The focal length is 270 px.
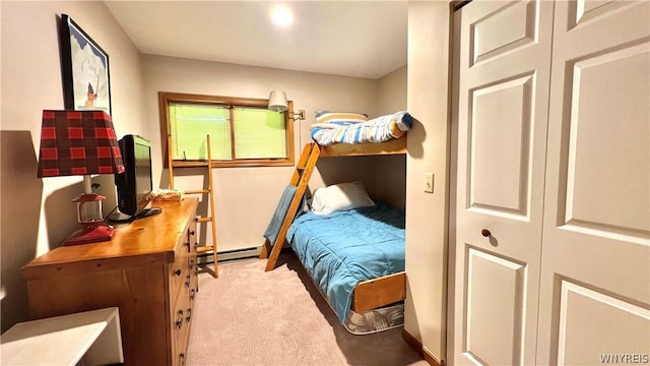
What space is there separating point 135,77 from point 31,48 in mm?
1547

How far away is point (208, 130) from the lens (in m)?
3.08

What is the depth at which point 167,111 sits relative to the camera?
9.45 ft

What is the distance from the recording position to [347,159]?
11.9ft

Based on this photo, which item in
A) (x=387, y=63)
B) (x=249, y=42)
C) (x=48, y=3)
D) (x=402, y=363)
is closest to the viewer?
(x=48, y=3)

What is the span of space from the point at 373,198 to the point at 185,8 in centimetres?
295

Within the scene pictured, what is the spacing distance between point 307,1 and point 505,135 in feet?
5.22

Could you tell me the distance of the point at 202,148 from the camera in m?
3.07

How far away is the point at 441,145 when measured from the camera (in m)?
1.38

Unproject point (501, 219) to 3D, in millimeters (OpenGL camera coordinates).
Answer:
(757, -155, -1140)

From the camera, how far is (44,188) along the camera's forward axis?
1.15 meters

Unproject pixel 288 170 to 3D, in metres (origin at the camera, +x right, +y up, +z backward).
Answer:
(-0.46, 0.16, -3.37)

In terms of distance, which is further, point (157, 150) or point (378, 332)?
point (157, 150)

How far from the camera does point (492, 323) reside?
1204 millimetres

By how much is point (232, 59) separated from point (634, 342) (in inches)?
135

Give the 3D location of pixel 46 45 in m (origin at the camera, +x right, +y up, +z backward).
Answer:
(-1.27, 0.63, -1.21)

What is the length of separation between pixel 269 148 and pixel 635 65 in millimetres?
3019

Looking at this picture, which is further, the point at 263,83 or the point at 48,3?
the point at 263,83

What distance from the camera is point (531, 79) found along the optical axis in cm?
100

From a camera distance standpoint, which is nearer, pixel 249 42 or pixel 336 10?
pixel 336 10

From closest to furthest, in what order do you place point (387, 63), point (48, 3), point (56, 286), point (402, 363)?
point (56, 286) → point (48, 3) → point (402, 363) → point (387, 63)

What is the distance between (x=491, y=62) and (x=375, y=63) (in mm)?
2136

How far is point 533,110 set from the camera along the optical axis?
100cm
